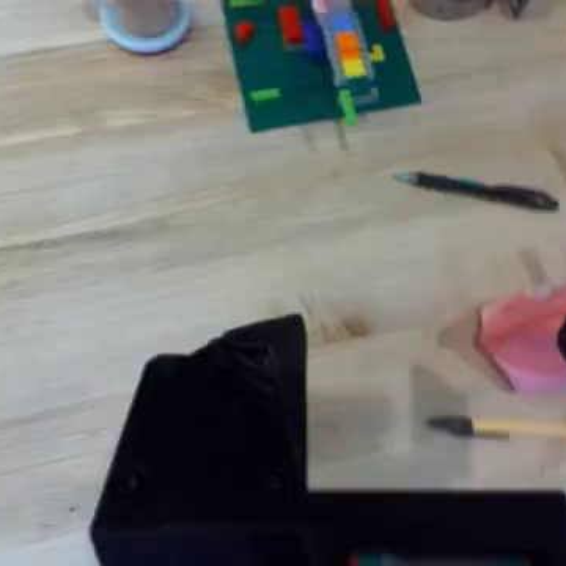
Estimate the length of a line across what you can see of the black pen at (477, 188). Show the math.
True size ~ 14.3 cm
Opposite edges: (397, 173), (558, 203)
Apparent size = sqrt((558 - 397)**2 + (203 - 173)**2) = 164 px
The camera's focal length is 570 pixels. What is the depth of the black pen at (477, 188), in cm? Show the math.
Depth = focal length * true size / apparent size = 570 * 14.3 / 164 = 49.7 cm
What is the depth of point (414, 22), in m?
0.552
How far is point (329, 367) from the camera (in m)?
0.460
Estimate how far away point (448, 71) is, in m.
0.541
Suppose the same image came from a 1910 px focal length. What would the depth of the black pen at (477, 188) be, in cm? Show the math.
Depth = focal length * true size / apparent size = 1910 * 14.3 / 164 = 166.5 cm
